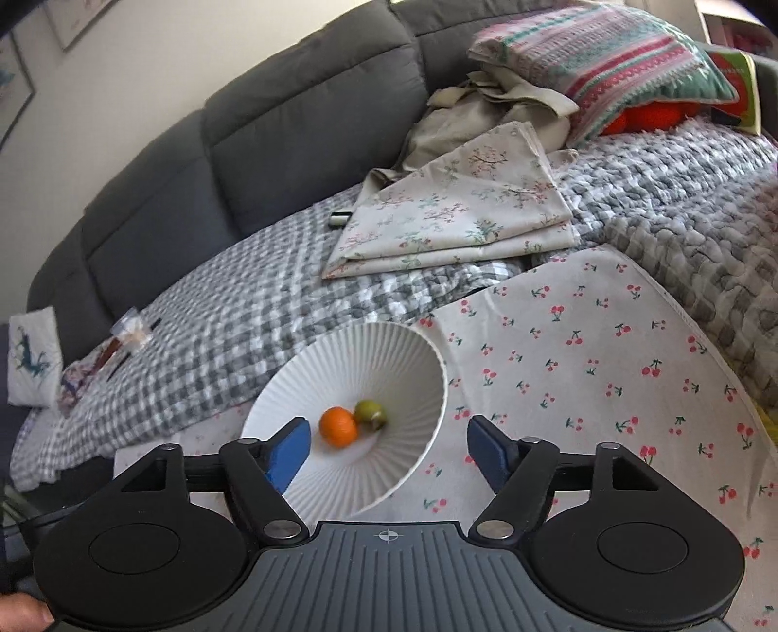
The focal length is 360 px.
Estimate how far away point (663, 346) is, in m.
0.224
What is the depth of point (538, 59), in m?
0.401
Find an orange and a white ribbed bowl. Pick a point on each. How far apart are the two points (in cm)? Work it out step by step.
Orange: pixel (339, 429), depth ≈ 32.1 cm
White ribbed bowl: pixel (384, 363), depth ≈ 35.3 cm
Gap across the image ≈ 7.1 cm
Depth gap = 35.3 - 32.1 = 3.2 cm
Distance = sqrt(gap across the image^2 + depth gap^2) = sqrt(7.1^2 + 3.2^2) = 7.8 cm
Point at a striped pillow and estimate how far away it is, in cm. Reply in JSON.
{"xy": [595, 58], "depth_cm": 34.4}
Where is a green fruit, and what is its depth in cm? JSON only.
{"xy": [368, 411], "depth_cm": 32.9}
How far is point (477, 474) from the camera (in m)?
0.255
